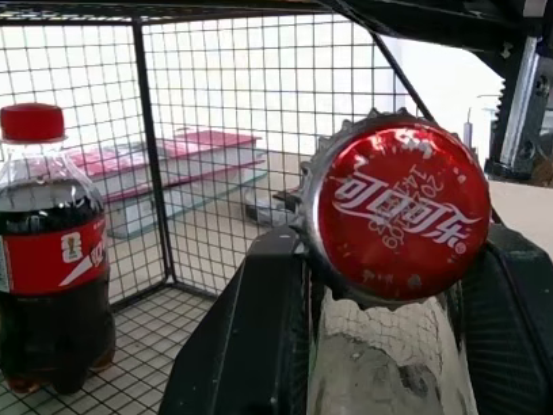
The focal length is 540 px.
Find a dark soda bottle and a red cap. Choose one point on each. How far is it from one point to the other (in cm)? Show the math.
Dark soda bottle: at (41, 221), depth ≈ 27.7 cm
Red cap: at (26, 122), depth ≈ 25.9 cm
Gap in the image plane ≈ 4.9 cm
Depth gap = 27.7 − 25.9 = 1.8 cm
Straight-line distance = √(gap in the image plane² + depth gap²) = √(4.9² + 1.8²) = 5.2 cm
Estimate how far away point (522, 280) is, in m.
0.069
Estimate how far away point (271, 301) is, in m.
0.067
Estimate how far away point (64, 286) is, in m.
0.290
